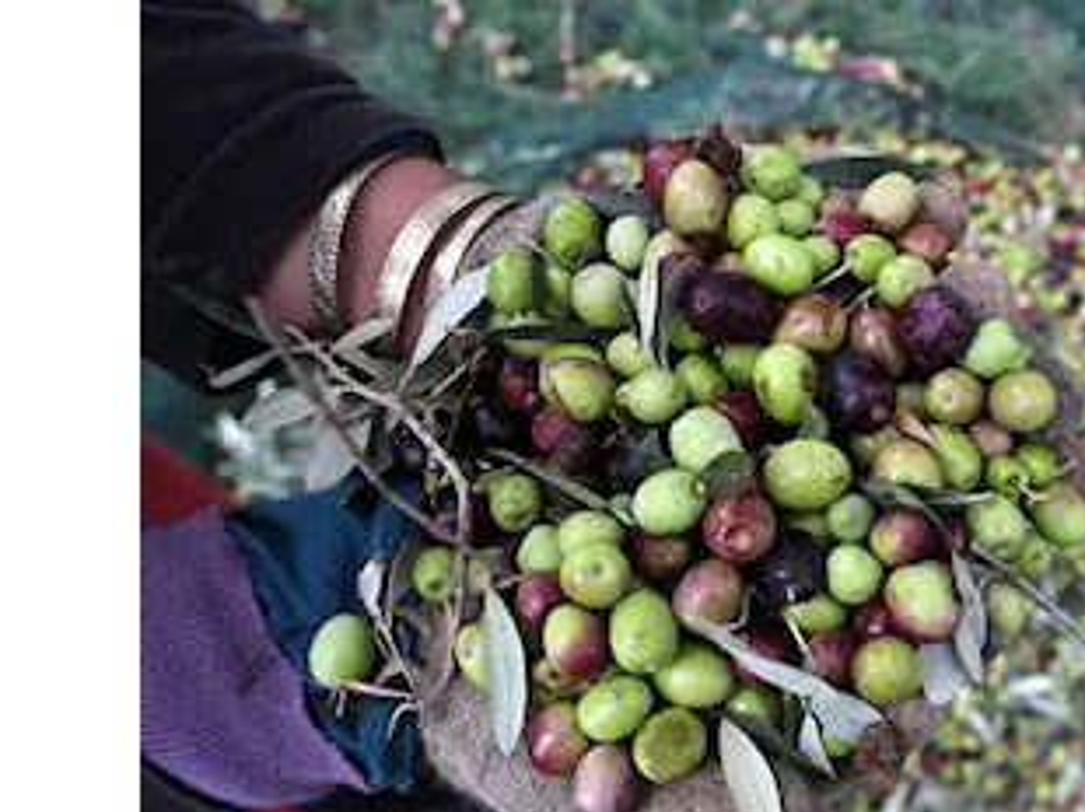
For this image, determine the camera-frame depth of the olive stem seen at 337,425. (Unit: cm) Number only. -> 55.4
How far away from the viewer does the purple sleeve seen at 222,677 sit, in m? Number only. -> 0.592
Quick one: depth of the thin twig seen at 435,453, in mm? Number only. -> 548
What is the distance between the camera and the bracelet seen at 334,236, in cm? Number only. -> 64.1
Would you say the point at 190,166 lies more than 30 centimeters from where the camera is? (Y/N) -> Y
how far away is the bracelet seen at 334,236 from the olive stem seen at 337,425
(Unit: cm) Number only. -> 10.5
